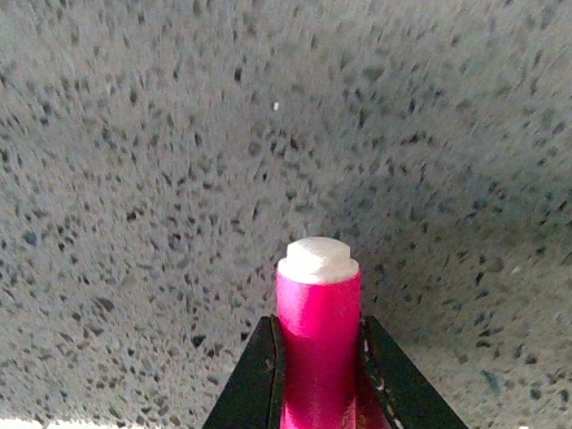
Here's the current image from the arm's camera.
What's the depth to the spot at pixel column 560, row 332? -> 10.3 cm
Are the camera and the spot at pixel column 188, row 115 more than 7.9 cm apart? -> Yes
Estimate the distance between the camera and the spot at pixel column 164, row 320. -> 11.7 cm
